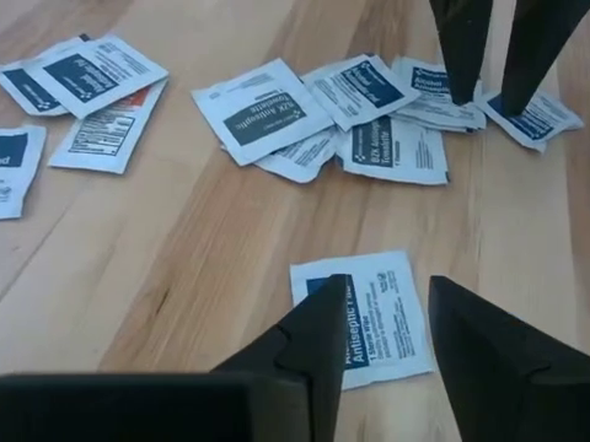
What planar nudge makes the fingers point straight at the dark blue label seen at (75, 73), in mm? 150 mm left, 56 mm up
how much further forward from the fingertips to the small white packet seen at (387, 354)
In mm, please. 28 mm
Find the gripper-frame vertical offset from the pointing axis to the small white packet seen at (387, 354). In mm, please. 44 mm down
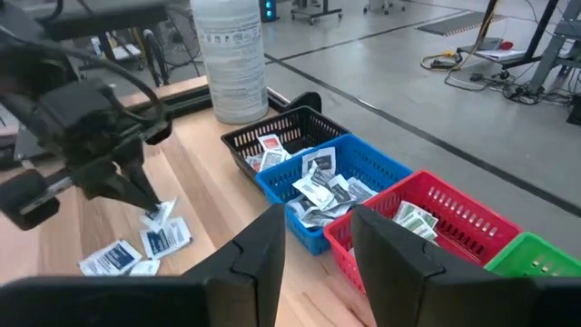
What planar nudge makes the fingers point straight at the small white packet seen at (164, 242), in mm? 159 mm left, 151 mm down
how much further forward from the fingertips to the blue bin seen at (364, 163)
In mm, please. 274 mm
